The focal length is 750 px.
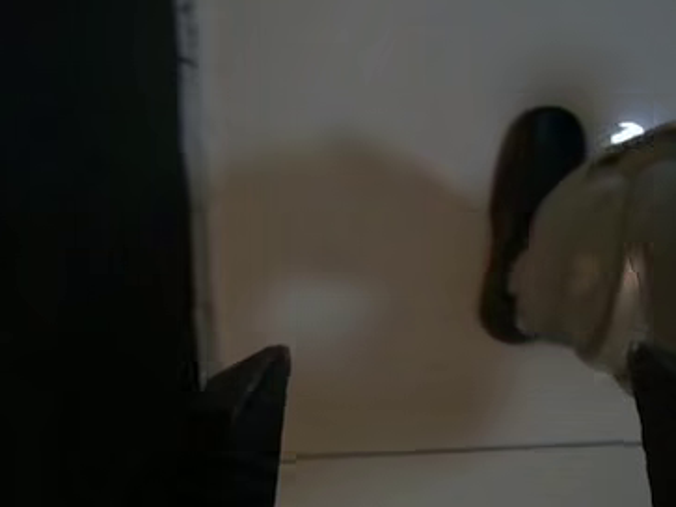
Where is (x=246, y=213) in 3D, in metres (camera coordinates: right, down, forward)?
(-0.067, -0.029, 0.567)

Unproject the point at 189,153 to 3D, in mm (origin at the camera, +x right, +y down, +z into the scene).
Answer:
(-105, -71, 553)

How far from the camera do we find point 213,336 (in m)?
0.584

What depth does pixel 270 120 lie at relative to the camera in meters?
0.557

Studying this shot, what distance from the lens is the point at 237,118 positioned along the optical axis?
55.6cm

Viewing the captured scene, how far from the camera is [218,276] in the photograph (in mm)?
576

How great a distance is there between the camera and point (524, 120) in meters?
0.532

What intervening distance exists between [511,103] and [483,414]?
0.788 ft

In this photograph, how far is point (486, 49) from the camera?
53.3 cm

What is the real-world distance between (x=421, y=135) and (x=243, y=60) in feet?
0.452

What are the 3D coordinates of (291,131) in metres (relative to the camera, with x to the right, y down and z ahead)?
(-0.033, -0.089, 0.559)

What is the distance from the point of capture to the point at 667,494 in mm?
90

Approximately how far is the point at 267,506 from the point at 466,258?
1.556 feet

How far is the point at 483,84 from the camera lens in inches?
21.16

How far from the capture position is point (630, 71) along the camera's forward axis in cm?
53.6

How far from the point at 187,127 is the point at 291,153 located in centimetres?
7.6

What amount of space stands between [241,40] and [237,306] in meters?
0.194

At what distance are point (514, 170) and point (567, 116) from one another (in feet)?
0.174
